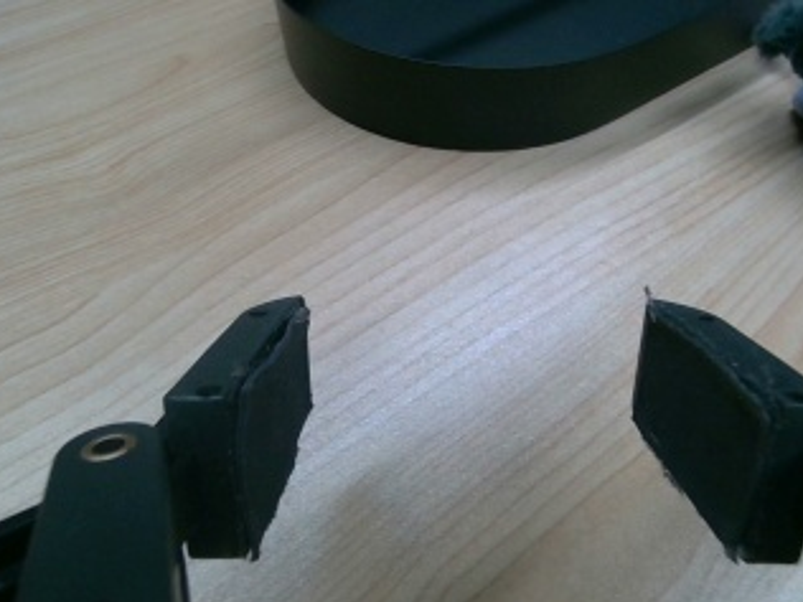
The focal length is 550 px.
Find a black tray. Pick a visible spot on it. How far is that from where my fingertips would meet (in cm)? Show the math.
Where the fingertips would meet: at (469, 341), depth ≈ 11.4 cm
Black tray: at (468, 74), depth ≈ 16.2 cm
Ahead = object depth − fingertip depth = 16.2 − 11.4 = 4.8 cm
Right of the fingertips ≈ 0.4 cm
Down from the fingertips ≈ -7.5 cm
Straight-line distance = √(ahead² + right² + down²) = √(4.8² + 0.4² + (-7.5)²) = 8.9 cm
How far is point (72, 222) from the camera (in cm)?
16.7
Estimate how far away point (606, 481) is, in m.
0.123
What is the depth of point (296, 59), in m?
0.195
